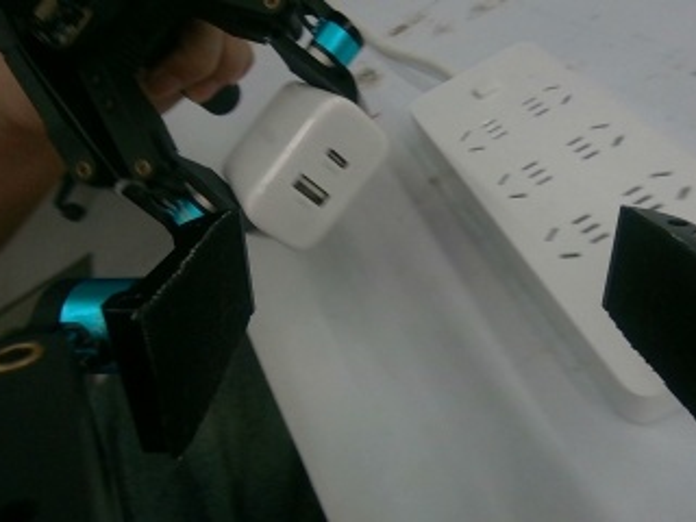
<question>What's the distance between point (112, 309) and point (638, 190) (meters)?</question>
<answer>0.20</answer>
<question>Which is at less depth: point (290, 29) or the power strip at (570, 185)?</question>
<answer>point (290, 29)</answer>
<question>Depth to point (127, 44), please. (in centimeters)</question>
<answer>18</answer>
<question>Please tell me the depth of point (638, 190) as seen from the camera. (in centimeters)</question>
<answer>19</answer>
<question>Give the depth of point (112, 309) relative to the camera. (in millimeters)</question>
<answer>73</answer>
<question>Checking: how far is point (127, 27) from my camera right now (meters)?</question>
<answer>0.18</answer>
